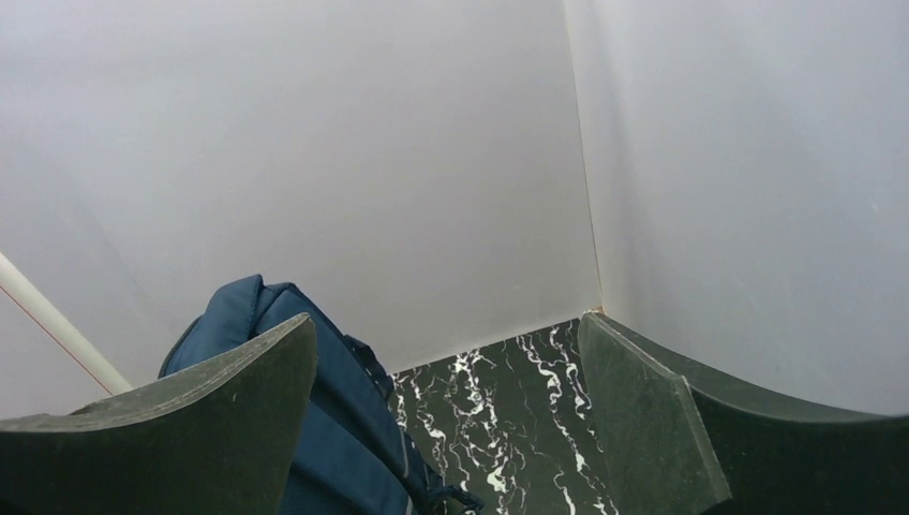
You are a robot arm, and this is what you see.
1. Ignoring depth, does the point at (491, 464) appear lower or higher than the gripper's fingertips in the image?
lower
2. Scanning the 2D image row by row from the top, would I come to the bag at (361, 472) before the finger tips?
no
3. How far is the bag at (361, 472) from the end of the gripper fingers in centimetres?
~33.4 cm
